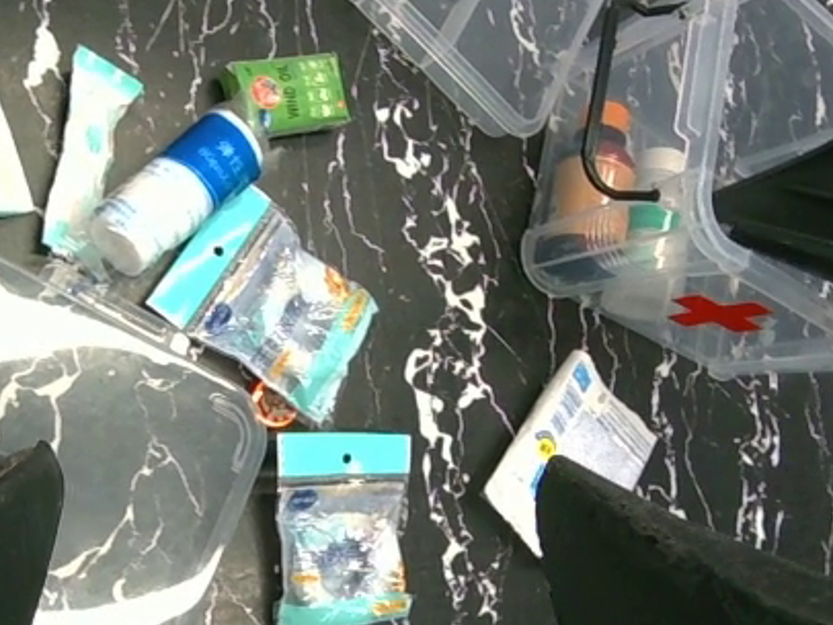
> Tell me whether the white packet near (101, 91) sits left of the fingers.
yes
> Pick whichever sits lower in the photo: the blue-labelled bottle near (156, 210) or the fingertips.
the fingertips
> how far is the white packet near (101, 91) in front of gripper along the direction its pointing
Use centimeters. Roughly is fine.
23 cm
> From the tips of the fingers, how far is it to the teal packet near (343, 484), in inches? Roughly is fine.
9 in
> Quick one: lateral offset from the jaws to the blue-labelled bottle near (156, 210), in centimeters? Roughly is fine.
6 cm left
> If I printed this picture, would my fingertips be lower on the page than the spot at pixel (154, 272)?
yes
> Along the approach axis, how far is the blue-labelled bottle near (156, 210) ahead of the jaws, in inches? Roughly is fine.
7 in
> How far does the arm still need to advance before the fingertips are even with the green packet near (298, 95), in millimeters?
258 mm
